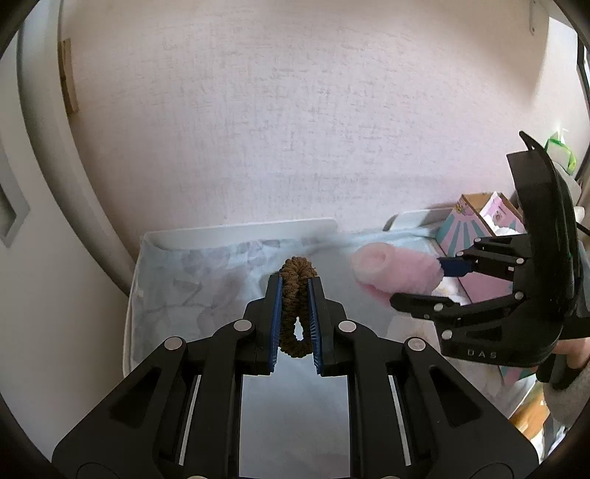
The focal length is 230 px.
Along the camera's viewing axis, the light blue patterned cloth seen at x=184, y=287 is 0.263 metres out.
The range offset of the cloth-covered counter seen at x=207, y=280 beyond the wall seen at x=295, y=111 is 0.082 metres.
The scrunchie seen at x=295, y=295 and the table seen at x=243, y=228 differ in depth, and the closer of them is the scrunchie.
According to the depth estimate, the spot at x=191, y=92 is 0.159 metres from the camera.
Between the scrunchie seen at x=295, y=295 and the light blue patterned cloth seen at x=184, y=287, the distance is 0.206 metres.
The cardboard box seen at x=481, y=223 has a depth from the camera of 0.242 metres.
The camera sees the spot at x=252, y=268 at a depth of 0.304 metres.
